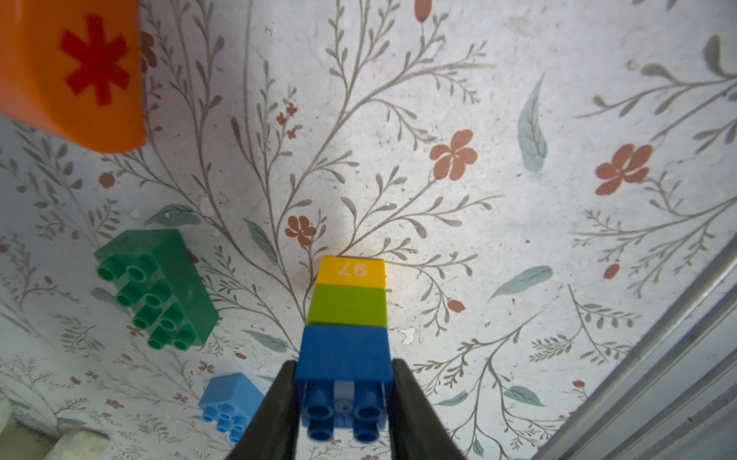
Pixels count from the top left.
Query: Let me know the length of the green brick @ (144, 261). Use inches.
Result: 2.6 in
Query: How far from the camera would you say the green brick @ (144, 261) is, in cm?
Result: 11.7 cm
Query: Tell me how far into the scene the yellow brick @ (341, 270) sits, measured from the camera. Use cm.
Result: 11.8 cm
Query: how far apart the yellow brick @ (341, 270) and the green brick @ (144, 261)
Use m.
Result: 0.089 m
